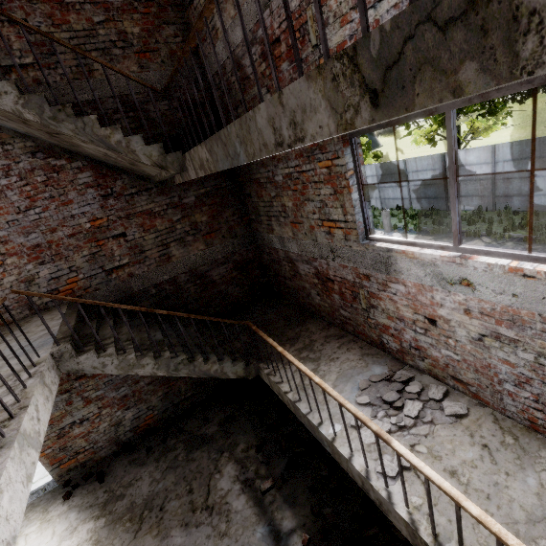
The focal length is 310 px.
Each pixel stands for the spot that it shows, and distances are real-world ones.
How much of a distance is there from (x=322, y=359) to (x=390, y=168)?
21.6m

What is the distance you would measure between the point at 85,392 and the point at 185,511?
3.08 m

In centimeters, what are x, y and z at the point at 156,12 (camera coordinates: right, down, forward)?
(-211, -475, 576)

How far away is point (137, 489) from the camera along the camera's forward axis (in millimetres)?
5856

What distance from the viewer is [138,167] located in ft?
16.6

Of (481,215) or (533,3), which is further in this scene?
(481,215)

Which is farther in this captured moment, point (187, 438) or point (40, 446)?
point (187, 438)

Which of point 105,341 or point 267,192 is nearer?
point 105,341

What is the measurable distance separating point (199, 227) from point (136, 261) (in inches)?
58.2

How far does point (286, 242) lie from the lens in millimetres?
6118

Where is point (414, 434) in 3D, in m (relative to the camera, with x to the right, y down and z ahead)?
(1.57, 1.79, 3.31)

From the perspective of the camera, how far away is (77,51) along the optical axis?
3.57 m

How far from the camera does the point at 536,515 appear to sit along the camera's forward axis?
238cm

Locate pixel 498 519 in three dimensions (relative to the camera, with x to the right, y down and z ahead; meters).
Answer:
(1.87, 2.04, 2.43)

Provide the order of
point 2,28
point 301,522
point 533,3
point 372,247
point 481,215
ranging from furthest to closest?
point 481,215 → point 2,28 → point 301,522 → point 372,247 → point 533,3

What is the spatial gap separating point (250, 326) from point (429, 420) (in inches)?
110

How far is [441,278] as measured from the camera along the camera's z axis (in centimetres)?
324

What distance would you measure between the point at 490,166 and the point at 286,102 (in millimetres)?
20121

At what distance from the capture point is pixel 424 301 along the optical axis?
357 centimetres

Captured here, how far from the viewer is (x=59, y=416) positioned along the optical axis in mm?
6273

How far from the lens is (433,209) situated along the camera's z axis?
20036mm

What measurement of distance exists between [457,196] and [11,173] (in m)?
6.60

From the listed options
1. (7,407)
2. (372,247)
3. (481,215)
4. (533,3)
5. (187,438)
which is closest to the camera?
(533,3)
